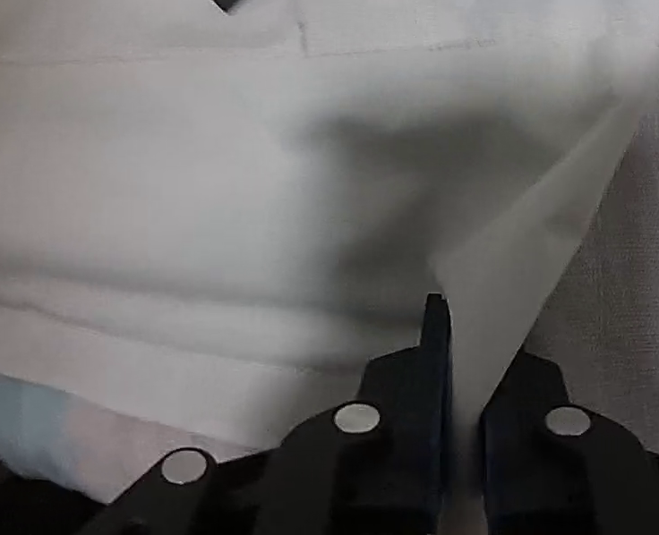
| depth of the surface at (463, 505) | 9.5 cm |
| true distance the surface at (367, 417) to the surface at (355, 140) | 7.1 cm |
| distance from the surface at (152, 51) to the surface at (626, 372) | 15.5 cm |
